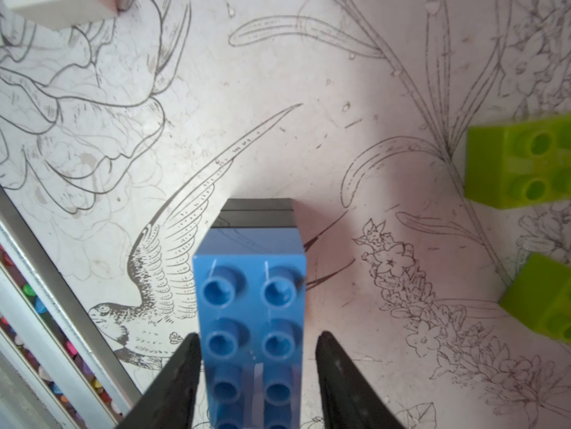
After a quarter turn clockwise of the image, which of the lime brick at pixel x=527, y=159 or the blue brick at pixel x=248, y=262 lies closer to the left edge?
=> The blue brick
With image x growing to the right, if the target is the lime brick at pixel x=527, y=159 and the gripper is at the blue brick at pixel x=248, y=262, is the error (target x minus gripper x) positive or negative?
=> Positive
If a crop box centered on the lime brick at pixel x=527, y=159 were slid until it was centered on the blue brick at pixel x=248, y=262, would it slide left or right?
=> Left
